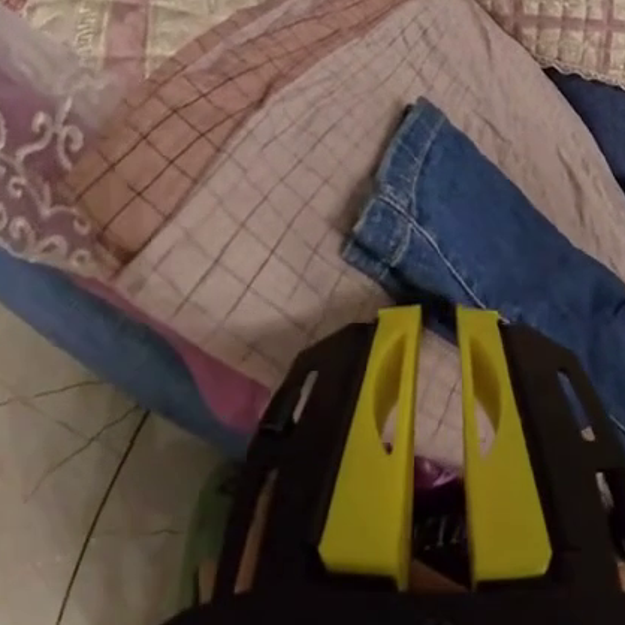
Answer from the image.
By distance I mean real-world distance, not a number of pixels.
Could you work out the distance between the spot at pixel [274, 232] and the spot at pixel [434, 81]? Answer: The 3D distance between the spot at pixel [274, 232] and the spot at pixel [434, 81] comes to 558 mm.
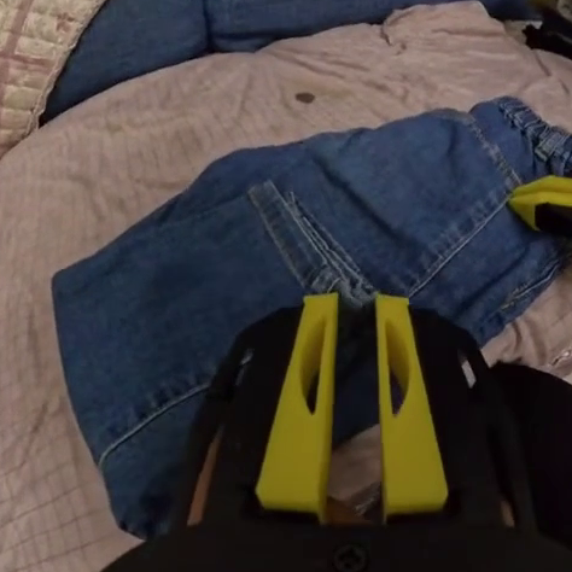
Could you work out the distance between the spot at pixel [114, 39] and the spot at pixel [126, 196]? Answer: The 3D distance between the spot at pixel [114, 39] and the spot at pixel [126, 196] comes to 737 mm.
